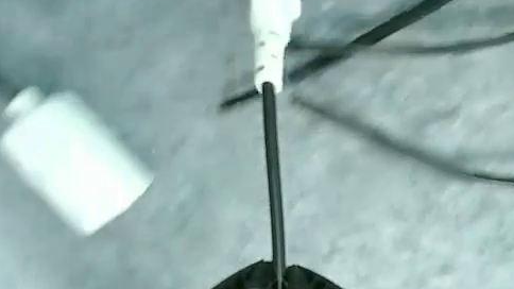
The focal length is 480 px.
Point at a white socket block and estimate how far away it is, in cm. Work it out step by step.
Position in the image: (57, 145)
Opposite edges: (13, 100), (123, 211)
Size in pixels = √((123 − 13)² + (211 − 100)²) = 156 px
Physical size ≈ 5.9 cm
Distance from the camera = focal length × physical size / size in pixels = 480 × 5.9 / 156 = 18.2 cm
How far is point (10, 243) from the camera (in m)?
0.218
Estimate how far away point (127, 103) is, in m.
0.188
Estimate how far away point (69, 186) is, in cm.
18.6
